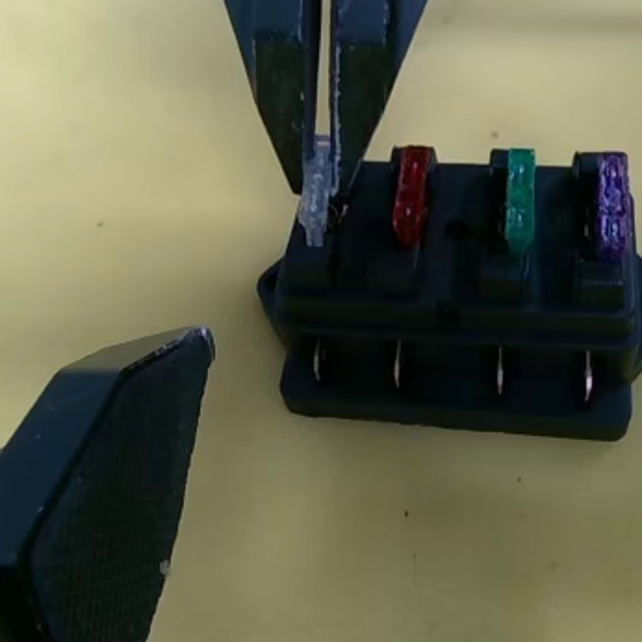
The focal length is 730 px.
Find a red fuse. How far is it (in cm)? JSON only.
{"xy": [409, 221], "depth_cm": 11.8}
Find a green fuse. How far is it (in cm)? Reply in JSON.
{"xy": [520, 175], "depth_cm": 11.9}
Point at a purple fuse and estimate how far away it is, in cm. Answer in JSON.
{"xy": [615, 206], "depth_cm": 11.8}
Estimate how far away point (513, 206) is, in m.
0.117
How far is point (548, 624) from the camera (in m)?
0.114
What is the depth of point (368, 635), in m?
0.115
